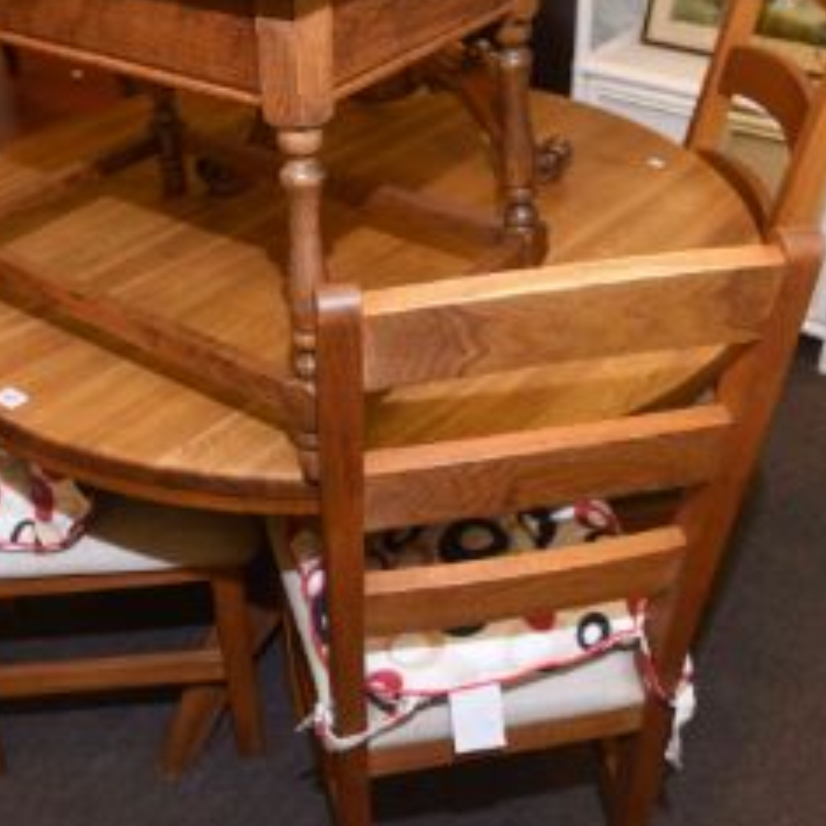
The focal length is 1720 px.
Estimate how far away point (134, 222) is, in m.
2.12
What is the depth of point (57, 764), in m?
2.36
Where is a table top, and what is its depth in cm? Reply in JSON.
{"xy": [250, 292], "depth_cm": 197.2}
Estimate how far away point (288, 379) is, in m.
1.68
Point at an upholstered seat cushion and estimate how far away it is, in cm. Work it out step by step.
Pixel: (474, 652)
Opposite edges: (288, 600), (635, 663)
Size in the image = sqrt((635 - 288)^2 + (663 - 600)^2) = 353 px
Actual size ≈ 37.5 cm
Depth = focal length * actual size / size in the image = 1720 * 37.5 / 353 = 182.7 cm
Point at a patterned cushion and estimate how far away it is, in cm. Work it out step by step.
Pixel: (484, 638)
Opposite edges: (306, 607), (631, 603)
Size in the image = sqrt((631 - 306)^2 + (607 - 603)^2) = 325 px
Actual size ≈ 34.5 cm
Depth = focal length * actual size / size in the image = 1720 * 34.5 / 325 = 182.6 cm
